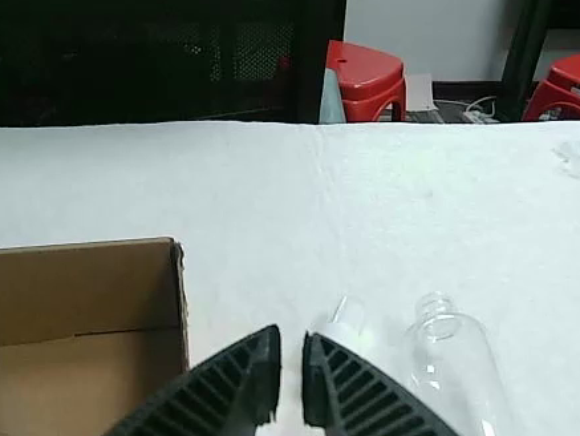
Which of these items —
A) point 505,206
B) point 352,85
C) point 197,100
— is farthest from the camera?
point 352,85

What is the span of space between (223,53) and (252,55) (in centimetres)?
2.8

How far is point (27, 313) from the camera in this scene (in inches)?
10.34

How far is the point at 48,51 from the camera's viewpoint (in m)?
0.569

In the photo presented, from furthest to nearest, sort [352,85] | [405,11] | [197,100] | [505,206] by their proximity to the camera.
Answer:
[405,11] → [352,85] → [197,100] → [505,206]

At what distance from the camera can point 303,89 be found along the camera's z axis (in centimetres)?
62.5

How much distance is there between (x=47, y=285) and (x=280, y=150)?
0.701 feet

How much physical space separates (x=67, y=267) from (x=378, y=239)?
6.94 inches

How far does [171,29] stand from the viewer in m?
0.561

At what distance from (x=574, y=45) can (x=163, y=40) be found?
1870 millimetres

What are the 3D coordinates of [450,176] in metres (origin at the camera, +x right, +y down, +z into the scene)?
(0.112, -0.029, 0.414)

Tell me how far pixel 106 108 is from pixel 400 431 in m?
0.578

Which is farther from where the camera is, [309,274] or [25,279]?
[309,274]

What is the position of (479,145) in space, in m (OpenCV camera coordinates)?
(0.145, -0.055, 0.453)

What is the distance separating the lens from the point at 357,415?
0.334 feet

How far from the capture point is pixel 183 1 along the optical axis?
538 millimetres

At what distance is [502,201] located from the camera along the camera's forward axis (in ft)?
1.285

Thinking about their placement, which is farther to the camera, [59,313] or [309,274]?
[309,274]

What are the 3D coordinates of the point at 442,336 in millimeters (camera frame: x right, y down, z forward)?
(74, 58, 285)

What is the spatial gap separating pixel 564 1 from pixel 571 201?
182.1cm

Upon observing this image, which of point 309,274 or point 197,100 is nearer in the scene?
point 309,274

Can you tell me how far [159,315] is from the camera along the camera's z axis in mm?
276

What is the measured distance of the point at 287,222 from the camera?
36.3 centimetres
